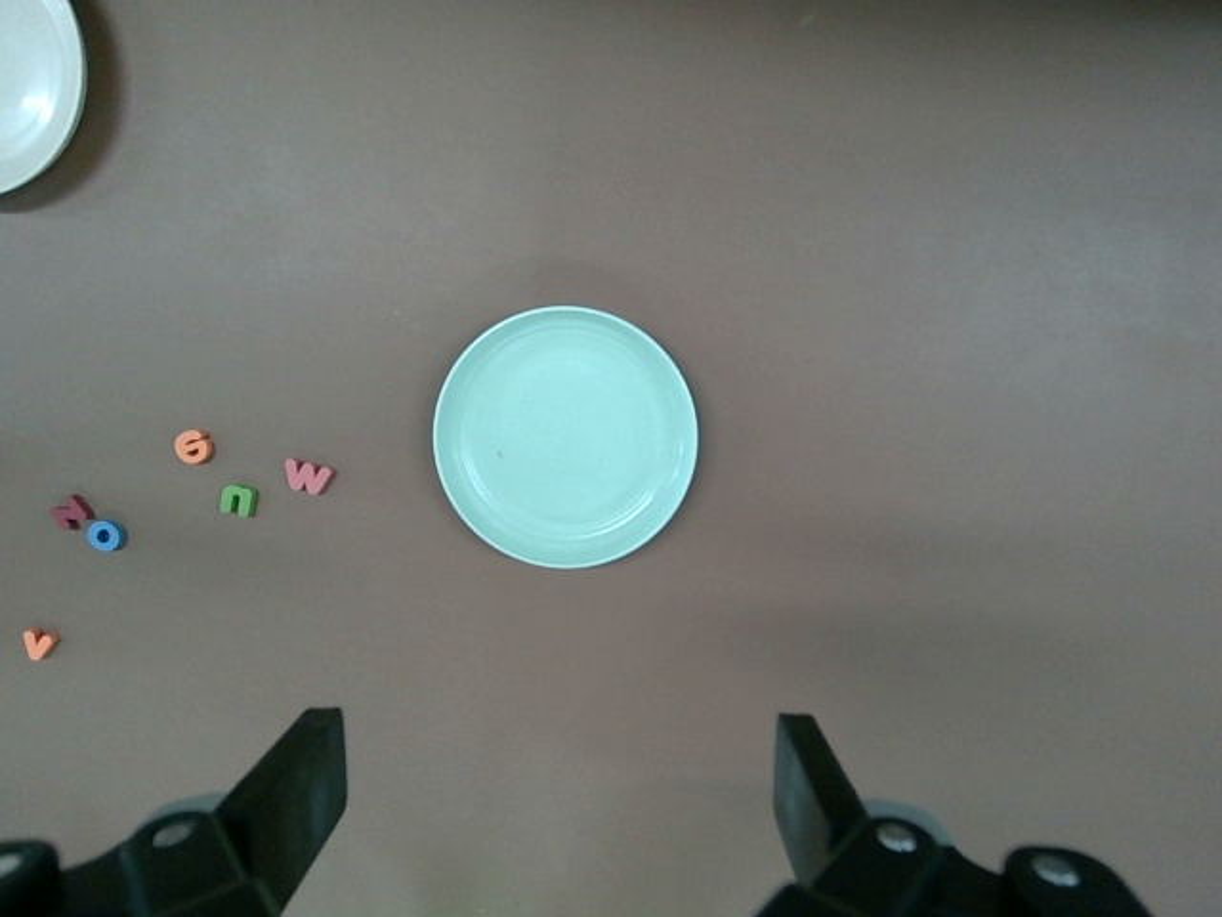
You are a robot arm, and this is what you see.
Quick check: the green plate wider than 100 millimetres? Answer yes or no.

yes

